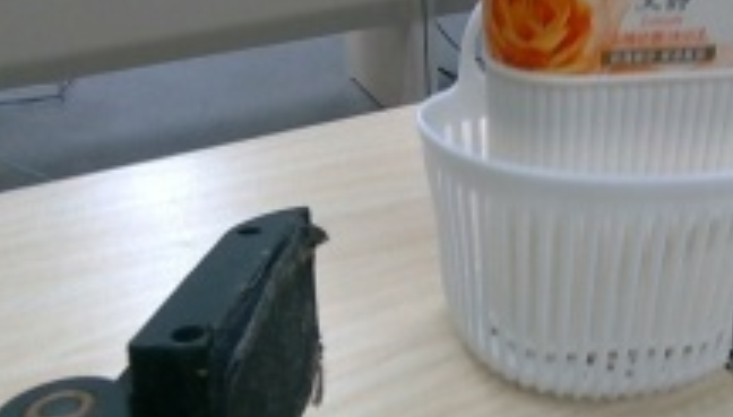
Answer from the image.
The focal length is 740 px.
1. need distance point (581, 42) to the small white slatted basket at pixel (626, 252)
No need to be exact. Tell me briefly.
Just about 7 cm.
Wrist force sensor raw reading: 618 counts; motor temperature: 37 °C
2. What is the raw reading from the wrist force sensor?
The wrist force sensor reads 618 counts.
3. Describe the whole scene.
A white slatted plastic basket stands on a pale wood-grain table, with a package showing an orange flower inside it. A dark gripper finger with a worn, fuzzy pad reaches in from the lower left. Behind the table there is a grey floor with some cables and a pale piece of furniture.
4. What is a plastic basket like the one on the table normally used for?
Holding or carrying small items
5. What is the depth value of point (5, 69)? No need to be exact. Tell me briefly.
It's 157 cm away.
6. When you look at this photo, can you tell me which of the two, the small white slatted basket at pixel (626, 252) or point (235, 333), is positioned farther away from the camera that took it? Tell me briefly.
The small white slatted basket at pixel (626, 252) is deeper.
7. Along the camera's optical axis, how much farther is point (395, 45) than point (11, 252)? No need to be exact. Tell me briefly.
Close to 155 cm.
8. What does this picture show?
It shows a black gripper finger near a white basket holding a flower-printed package on a light wooden table.
